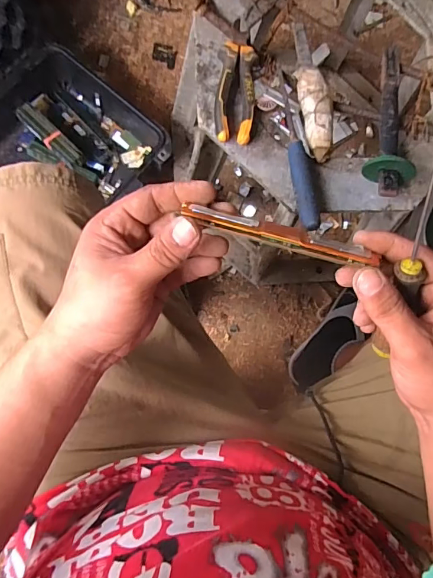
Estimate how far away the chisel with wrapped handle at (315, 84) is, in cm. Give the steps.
Opposite edges: (297, 22), (325, 160)
Physical size across the line of sight ≈ 18.4 cm
Apparent size = √((325 − 297)² + (160 − 22)²) = 141 px
Focal length ≈ 420 px
Depth = focal length × physical size / apparent size = 420 × 18.4 / 141 = 54.8 cm
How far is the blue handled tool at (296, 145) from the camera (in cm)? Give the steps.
Opposite edges: (280, 69), (309, 230)
Physical size across the line of sight ≈ 20.5 cm
Apparent size = √((309 − 280)² + (230 − 69)²) = 164 px
Depth = focal length × physical size / apparent size = 420 × 20.5 / 164 = 52.5 cm
